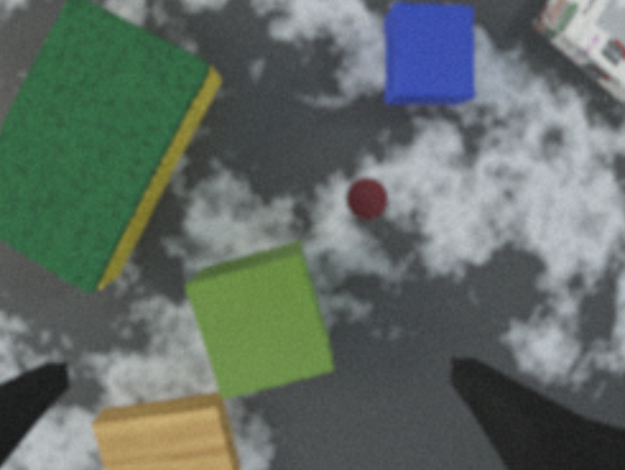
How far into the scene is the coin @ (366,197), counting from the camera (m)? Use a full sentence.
The range from the camera to the coin @ (366,197) is 0.288 meters.

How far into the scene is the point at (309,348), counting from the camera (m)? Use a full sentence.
The range from the camera to the point at (309,348) is 0.248 meters.

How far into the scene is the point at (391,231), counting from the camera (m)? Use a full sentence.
The range from the camera to the point at (391,231) is 0.292 meters.

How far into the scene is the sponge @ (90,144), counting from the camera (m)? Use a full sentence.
The range from the camera to the sponge @ (90,144) is 0.246 meters.

